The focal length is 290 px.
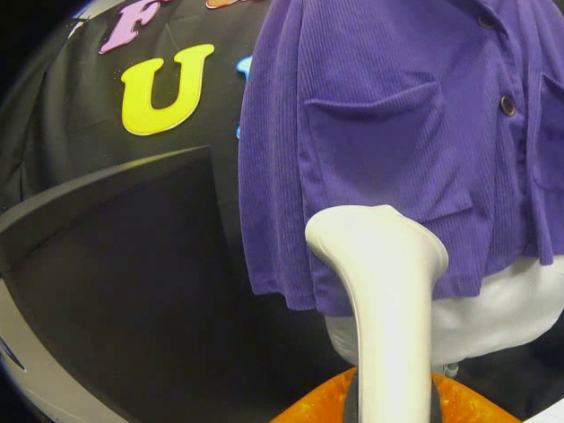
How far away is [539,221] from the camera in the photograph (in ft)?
0.628

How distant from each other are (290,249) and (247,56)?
76.7cm

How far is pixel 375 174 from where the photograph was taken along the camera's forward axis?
24.2cm

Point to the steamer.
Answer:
[391, 317]

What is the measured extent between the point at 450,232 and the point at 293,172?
15.0 centimetres

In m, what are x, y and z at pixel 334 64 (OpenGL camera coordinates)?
(0.032, 0.148, -0.227)

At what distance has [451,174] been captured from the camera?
22.3 cm

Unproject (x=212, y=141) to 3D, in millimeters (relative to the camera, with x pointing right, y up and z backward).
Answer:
(-210, 227, -810)

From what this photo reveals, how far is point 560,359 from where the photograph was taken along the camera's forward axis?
46.8cm

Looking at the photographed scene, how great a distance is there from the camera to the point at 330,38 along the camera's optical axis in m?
0.222

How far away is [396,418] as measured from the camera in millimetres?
73

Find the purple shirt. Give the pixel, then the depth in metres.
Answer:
[404, 110], 0.224 metres

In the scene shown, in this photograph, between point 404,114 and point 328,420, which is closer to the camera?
point 328,420

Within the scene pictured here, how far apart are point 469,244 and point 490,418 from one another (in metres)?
0.194

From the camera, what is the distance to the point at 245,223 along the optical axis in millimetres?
303

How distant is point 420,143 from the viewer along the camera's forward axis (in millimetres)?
231

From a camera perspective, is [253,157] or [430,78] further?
[253,157]

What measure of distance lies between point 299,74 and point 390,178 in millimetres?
134
